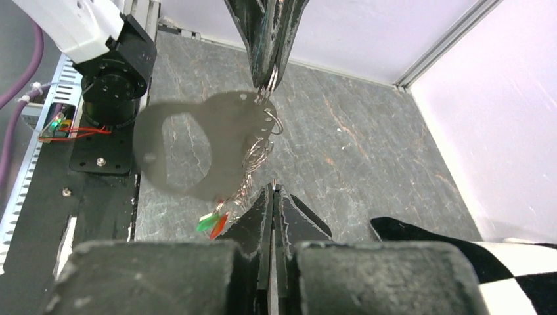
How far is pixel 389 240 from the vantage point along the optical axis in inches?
18.14

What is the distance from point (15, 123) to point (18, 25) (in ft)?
0.614

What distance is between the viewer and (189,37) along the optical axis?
0.604m

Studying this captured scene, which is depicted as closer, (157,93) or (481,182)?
(157,93)

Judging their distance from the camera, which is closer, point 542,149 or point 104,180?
point 104,180

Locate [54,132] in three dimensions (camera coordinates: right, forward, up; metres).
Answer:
(-0.288, 0.364, 0.033)

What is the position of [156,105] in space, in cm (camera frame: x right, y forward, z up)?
(-19.7, 46.2, 8.6)

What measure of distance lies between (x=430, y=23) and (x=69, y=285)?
2.902 feet

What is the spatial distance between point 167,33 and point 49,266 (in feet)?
1.461

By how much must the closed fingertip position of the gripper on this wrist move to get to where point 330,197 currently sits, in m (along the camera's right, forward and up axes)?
(0.097, 0.360, -0.054)

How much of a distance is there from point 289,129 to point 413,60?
0.518 meters

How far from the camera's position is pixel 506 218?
2.039 feet

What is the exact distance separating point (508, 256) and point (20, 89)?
2.364ft

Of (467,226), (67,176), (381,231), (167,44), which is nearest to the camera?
(67,176)

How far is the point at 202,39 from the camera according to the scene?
61.1 cm

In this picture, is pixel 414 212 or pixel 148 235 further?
pixel 414 212

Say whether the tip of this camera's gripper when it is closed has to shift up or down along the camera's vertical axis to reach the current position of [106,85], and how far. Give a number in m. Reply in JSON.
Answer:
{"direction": "up", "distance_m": 0.100}

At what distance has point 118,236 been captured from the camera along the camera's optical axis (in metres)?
0.344

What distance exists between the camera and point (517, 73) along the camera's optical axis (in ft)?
2.049

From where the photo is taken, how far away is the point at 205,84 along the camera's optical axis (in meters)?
0.530

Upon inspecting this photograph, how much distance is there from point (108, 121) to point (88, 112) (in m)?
0.027

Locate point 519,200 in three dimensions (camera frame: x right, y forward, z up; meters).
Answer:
(0.520, 0.603, -0.090)

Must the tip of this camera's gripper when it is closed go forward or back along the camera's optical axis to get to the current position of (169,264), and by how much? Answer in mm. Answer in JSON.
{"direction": "back", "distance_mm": 118}

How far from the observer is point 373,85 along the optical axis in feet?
2.535

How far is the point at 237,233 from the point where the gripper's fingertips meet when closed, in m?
0.067

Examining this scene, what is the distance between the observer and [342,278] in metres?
0.031

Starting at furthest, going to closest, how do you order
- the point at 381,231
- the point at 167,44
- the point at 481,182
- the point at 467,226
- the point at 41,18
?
the point at 481,182, the point at 467,226, the point at 167,44, the point at 381,231, the point at 41,18
